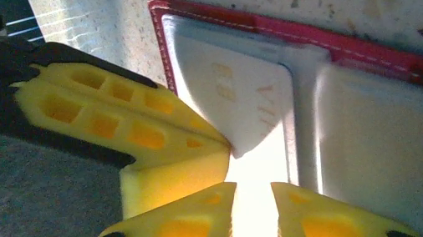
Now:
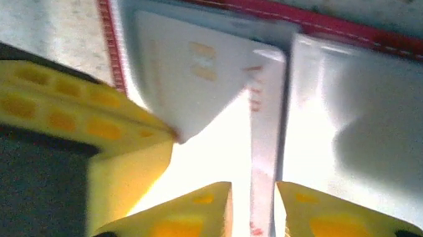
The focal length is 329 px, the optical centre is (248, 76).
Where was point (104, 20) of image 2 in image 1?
[160, 44]
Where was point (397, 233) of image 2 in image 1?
on the gripper
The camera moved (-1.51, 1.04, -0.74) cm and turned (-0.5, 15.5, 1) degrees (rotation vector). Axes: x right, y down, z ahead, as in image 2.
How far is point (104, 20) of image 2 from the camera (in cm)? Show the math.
Match in image 1: (160, 44)
Lens distortion: small
Corrected for the turn = (160, 44) rotated by (0.5, -15.5, -1) degrees = (54, 40)
Disparity in x = 54 - 104 = -50 px
Pixels from centre = 54 - 248 = -194 px
Depth = (focal length * move right - pixels from centre * move ahead) / disparity = (329 * (-1.51) - (-194) * (-0.74)) / (-50) = (-496.79 - 143.56) / (-50) = -640.35 / (-50) = 12.8 cm
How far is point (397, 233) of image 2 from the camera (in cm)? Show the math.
Match in image 1: it moves with the camera, so can't triangulate
Estimated depth: about 6.2 cm
